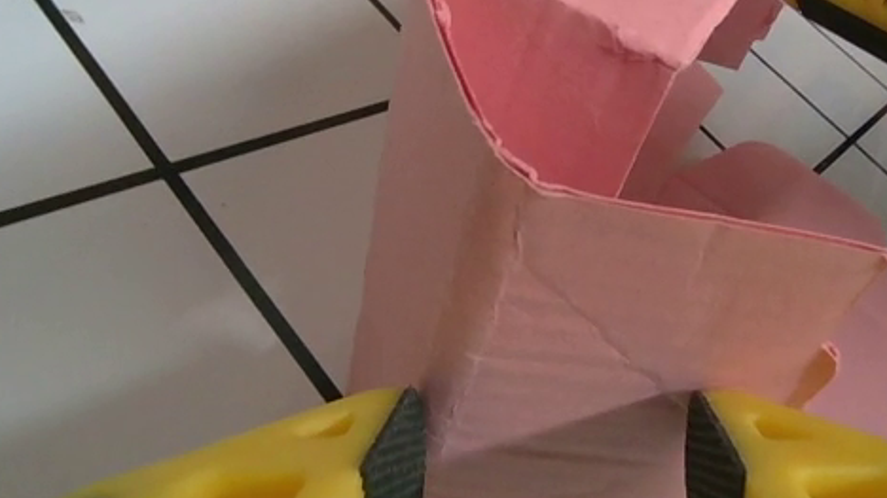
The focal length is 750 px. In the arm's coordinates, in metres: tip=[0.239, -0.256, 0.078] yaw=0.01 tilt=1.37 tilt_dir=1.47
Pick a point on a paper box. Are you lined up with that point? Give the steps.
Paper box: pixel (577, 6)
Spot straight below the gripper: (555, 424)
Offset right in the image ≈ -0.017 m, after correcting for the viewing angle (in raw pixels, the point is right of the landing spot)
Offset up in the image ≈ 0.030 m
Image right, in the arm's axes = (cos(yaw), sin(yaw)) = (cos(0.01), sin(0.01)) = (1.000, 0.010)
Image up, in the arm's axes = (-sin(yaw), cos(yaw)) = (-0.010, 1.000)
Move = offset right × image right + offset up × image up = -0.017 × (1.000, 0.010) + 0.030 × (-0.010, 1.000) = (-0.017, 0.030) m
Target = tip + move = (0.239, -0.256) + (-0.017, 0.030) = (0.222, -0.226) m
Distance to move = √((-0.017)² + 0.030²) = 0.034 m
Lined up (within 0.02 m)? 0.034 ≥ 0.02, so no
